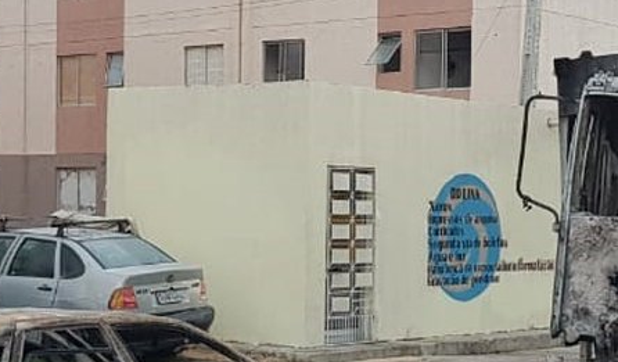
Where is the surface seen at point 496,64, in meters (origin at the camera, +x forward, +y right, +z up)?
(30.95, 3.99, 2.47)

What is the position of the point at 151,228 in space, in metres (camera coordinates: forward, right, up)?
(18.45, -1.97, -0.59)

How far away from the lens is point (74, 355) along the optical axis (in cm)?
872

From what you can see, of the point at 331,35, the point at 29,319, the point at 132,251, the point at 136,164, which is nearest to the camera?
the point at 29,319

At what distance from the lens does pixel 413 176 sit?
18.3 m

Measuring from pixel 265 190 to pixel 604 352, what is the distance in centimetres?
864

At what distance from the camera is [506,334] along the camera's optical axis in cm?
1929

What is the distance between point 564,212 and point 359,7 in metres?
24.6

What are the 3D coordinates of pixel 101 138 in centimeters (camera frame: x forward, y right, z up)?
(3824, -535, 110)

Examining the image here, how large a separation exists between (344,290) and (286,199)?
1343 mm

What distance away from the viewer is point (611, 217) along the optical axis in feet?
30.2

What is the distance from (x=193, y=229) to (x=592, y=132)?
9109 millimetres

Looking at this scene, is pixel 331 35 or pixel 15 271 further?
pixel 331 35

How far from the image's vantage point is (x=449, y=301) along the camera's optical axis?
18.8 m

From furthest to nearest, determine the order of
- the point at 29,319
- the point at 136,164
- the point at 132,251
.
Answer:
1. the point at 136,164
2. the point at 132,251
3. the point at 29,319

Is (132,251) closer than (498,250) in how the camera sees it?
Yes

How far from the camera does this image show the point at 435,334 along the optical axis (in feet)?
61.0

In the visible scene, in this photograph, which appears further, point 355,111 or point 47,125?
point 47,125

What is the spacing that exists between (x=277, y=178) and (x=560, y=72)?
6456 millimetres

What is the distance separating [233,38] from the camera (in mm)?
35921

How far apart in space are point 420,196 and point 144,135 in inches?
141

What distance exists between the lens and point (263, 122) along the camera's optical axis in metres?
17.3

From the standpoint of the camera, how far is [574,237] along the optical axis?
8.98m
